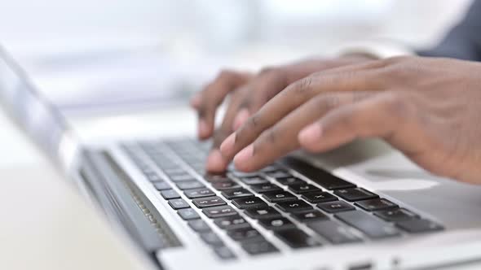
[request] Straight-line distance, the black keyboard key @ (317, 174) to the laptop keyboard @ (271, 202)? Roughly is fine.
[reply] 76 mm
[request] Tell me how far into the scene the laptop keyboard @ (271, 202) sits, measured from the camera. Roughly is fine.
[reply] 601 mm
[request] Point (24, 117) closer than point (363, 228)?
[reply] no
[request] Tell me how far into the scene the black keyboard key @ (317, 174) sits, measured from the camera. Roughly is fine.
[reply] 668 mm
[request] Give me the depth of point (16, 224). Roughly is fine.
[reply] 537 mm
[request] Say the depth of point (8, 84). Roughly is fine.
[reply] 769 mm
